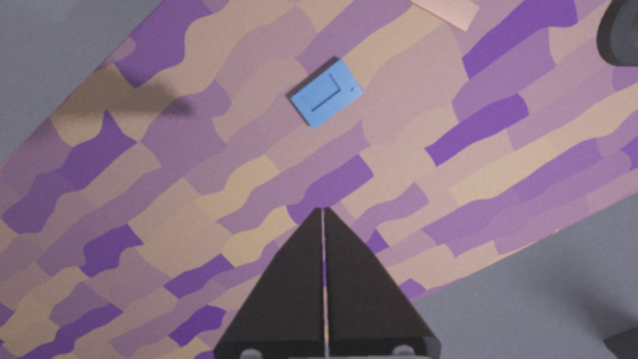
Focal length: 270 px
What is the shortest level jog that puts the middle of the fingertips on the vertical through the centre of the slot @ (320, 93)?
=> 4.7 cm
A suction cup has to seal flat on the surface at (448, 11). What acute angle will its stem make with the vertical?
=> 0 degrees
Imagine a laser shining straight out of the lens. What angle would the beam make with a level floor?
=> 68 degrees
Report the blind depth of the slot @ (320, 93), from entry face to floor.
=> 0.6 cm
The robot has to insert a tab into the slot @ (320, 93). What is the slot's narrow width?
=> 2.4 cm
